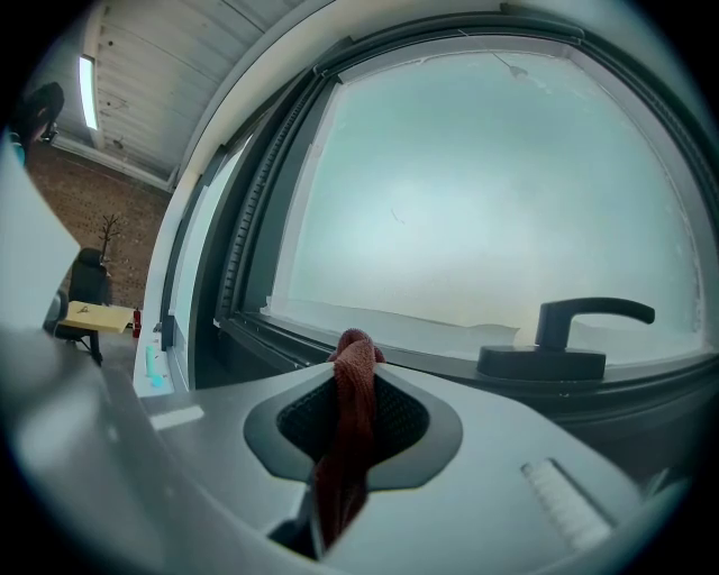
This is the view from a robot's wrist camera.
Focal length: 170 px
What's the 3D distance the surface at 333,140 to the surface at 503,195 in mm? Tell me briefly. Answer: 352 mm
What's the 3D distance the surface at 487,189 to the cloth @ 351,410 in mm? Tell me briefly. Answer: 245 mm
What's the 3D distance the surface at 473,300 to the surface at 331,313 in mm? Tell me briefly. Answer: 169 mm
